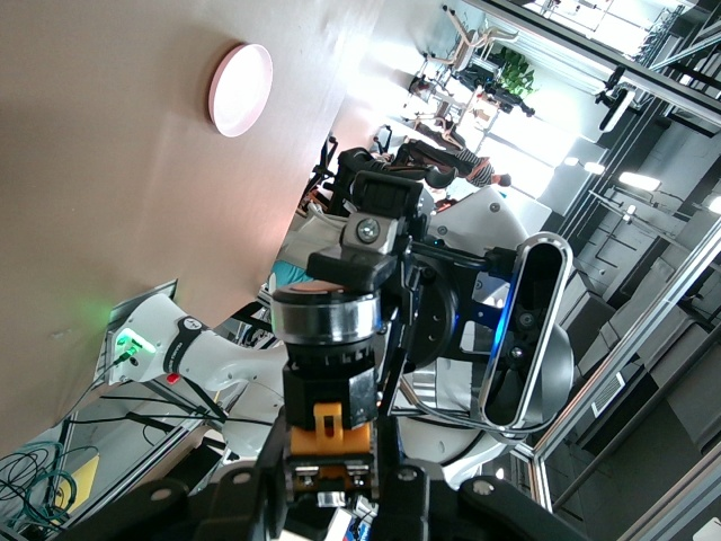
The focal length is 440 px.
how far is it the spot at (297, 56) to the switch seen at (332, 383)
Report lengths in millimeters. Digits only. 1062
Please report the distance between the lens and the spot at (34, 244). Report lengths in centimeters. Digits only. 61.7
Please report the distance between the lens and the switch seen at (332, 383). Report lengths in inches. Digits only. 5.3
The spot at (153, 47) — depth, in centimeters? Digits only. 63.2
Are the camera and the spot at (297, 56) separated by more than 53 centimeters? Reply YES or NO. YES
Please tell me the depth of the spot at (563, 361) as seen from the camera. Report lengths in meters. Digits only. 0.300
